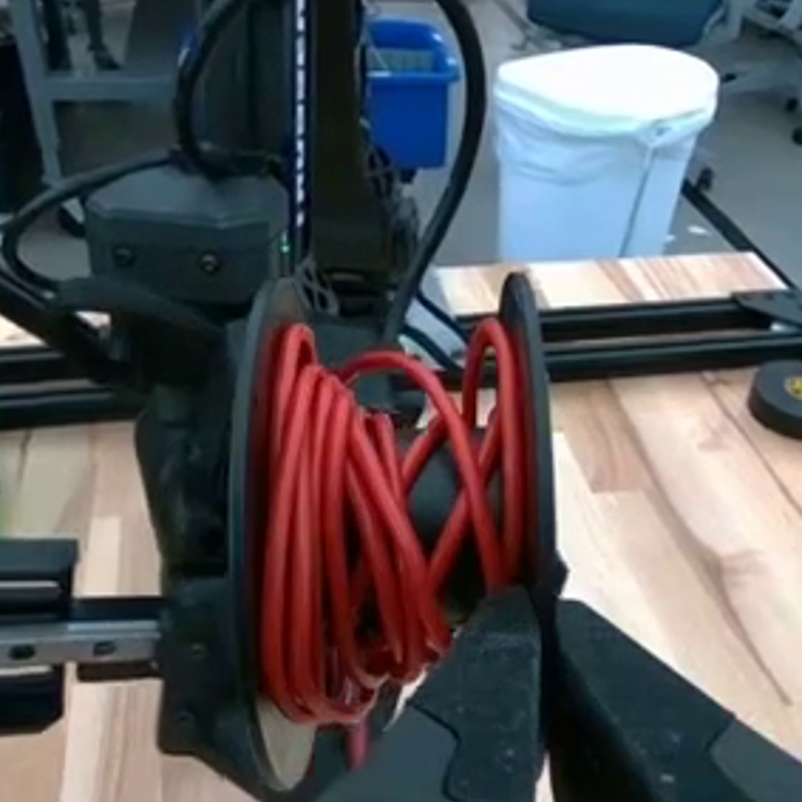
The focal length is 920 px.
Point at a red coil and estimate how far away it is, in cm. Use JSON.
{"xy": [352, 573], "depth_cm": 12.5}
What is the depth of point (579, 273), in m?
0.805
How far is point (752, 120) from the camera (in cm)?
343.3
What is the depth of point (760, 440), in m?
0.641
